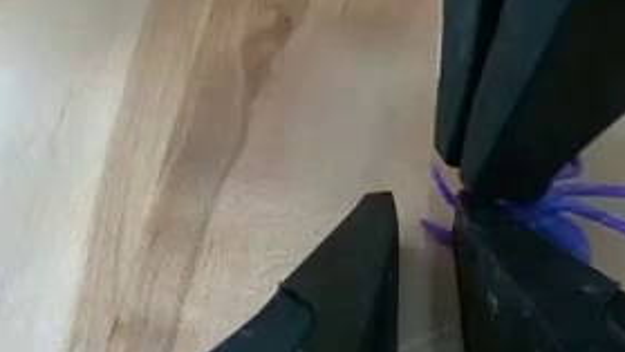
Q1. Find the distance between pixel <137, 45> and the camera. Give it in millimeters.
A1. 134 millimeters.

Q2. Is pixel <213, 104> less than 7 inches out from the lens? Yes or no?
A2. Yes.

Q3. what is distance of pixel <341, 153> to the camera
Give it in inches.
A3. 4.7 inches.

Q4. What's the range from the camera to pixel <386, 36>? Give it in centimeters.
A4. 13.0 centimeters.

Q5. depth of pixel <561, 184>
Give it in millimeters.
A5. 113 millimeters.

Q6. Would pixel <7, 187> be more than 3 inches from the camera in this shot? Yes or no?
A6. Yes.

